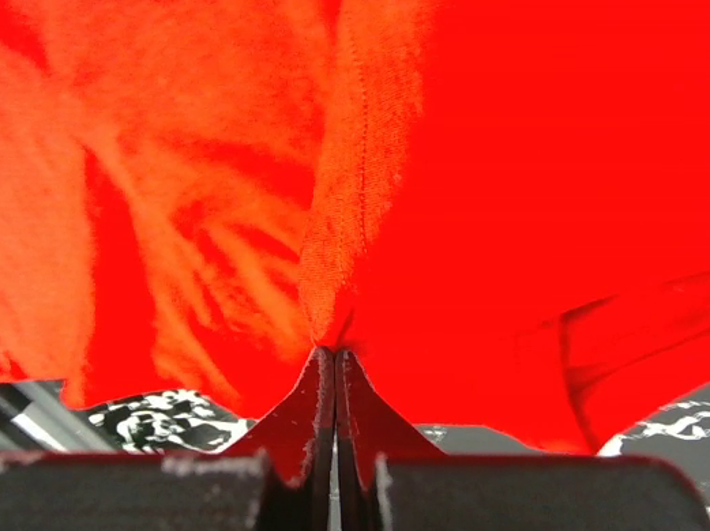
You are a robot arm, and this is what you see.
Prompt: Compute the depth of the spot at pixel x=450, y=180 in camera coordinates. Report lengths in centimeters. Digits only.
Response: 17.9

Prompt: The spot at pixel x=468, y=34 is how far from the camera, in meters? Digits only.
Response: 0.158

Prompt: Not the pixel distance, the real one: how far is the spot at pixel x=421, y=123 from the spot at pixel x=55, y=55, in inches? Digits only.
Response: 5.0

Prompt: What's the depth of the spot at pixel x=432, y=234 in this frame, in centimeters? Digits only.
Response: 18.5

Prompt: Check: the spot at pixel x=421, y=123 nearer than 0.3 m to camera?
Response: Yep.

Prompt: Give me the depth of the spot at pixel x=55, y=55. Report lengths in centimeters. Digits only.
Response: 18.2

